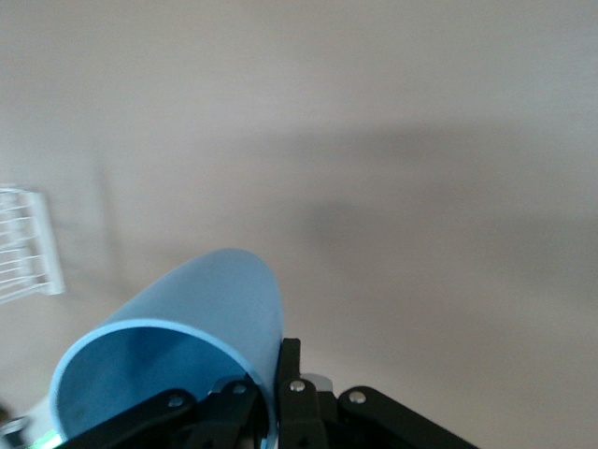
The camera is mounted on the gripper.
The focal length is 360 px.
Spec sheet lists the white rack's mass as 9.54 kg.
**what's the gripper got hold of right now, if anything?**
a blue cup

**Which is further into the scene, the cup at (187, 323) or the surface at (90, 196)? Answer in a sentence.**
The surface at (90, 196) is more distant.

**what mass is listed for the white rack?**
The white rack's listed mass is 9.54 kg.

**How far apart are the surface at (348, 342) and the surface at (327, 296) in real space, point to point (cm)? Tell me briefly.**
Somewhere around 6.4 centimetres.

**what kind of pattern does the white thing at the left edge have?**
open grid of bars

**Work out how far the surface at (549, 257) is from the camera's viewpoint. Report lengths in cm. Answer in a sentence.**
The surface at (549, 257) sits about 31.8 centimetres away.

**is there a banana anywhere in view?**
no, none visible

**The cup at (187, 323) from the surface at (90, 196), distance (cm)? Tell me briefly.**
Roughly 64.7 centimetres in a straight line.

